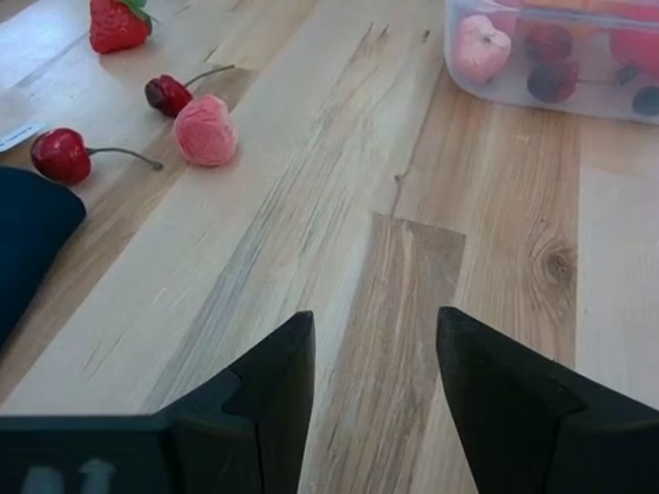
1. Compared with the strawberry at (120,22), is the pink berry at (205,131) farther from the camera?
no
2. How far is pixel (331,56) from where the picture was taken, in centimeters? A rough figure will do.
~27 cm
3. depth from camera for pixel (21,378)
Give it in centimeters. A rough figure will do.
~15 cm
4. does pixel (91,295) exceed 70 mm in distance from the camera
yes
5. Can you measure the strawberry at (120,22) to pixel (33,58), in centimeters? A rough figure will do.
~6 cm
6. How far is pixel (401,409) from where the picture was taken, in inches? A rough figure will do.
~6 in
